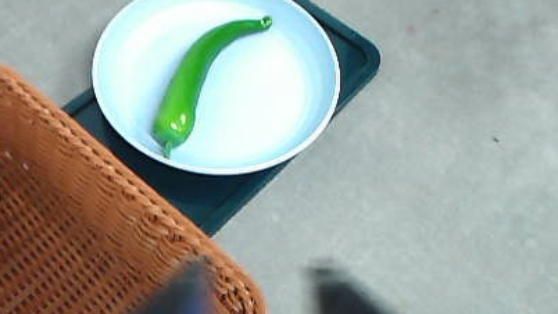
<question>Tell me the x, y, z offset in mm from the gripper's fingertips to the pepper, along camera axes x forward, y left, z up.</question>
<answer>(386, 51, 91)</answer>
